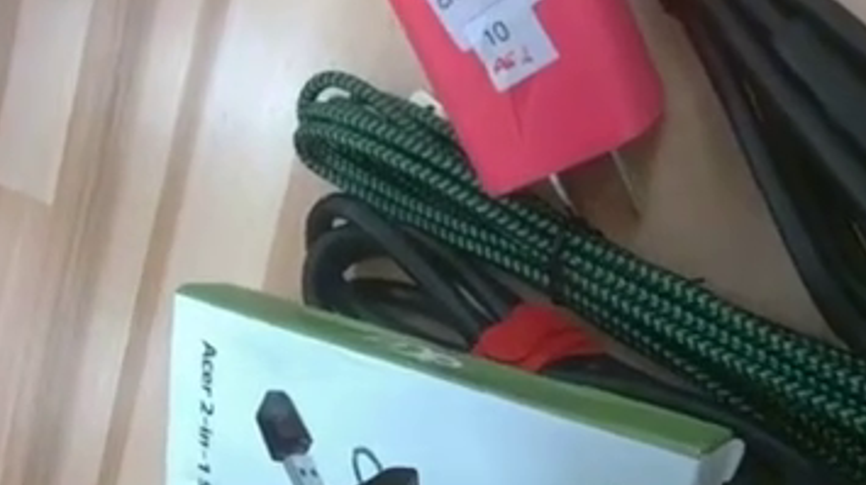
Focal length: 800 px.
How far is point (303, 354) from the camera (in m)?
0.142
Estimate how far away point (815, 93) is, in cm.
12.3
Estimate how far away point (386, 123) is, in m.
0.166
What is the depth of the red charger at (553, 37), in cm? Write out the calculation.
Actual size ≈ 3.6 cm
Opposite edges: (434, 94), (628, 2)
Size in the image = sqrt((628 - 434)^2 + (94 - 2)^2) = 215 px
Distance from the camera = focal length * actual size / size in the image = 800 * 3.6 / 215 = 13.4 cm
